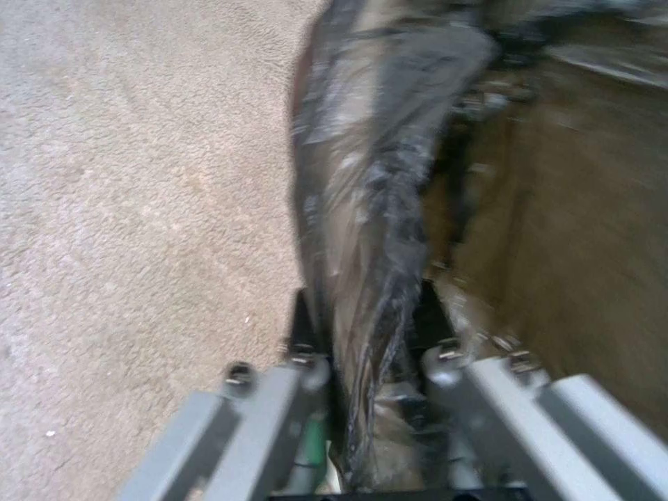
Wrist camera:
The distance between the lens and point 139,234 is 30.3 centimetres.
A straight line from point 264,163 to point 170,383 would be 18.3 centimetres long.
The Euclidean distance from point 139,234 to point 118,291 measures 4.2 centimetres.
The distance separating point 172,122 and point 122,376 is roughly 19.3 centimetres.
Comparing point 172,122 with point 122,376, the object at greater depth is point 172,122.
